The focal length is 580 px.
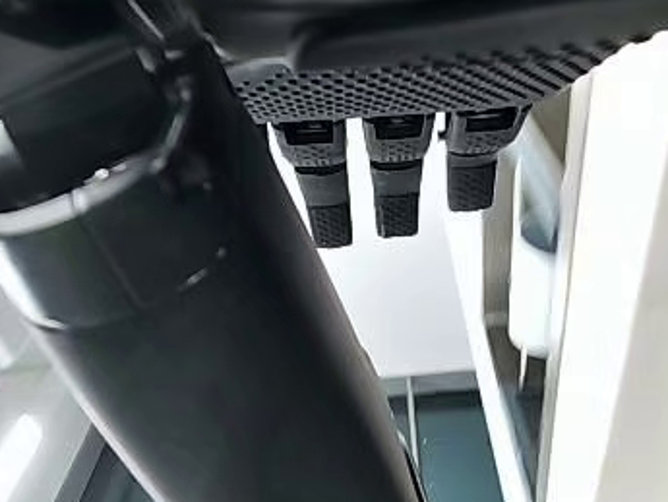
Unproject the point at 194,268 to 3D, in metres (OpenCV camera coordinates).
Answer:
(-0.013, 0.002, 0.055)

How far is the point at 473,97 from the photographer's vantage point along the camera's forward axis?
8.6 cm

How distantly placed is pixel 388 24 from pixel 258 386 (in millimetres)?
38

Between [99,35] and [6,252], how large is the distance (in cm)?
2.1

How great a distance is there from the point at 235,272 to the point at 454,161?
11.3 centimetres

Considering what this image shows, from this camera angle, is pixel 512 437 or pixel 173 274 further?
pixel 512 437

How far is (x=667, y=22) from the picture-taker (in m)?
0.06

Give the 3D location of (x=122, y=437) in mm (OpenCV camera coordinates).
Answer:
(-23, 21, 63)

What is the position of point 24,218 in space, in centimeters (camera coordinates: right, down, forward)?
(-2.7, -0.3, 5.2)

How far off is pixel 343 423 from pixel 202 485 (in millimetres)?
18

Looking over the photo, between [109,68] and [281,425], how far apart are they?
0.04 metres

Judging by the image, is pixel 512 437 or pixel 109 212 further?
pixel 512 437

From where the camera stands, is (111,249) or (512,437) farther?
(512,437)

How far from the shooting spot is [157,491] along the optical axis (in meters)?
0.07

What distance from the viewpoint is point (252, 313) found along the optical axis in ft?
0.19

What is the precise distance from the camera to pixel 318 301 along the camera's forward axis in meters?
0.06

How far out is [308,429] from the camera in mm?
64

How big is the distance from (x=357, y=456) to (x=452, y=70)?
0.05 metres

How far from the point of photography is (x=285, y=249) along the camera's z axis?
61 millimetres

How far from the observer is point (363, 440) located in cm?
6.9

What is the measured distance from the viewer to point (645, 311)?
26.7cm
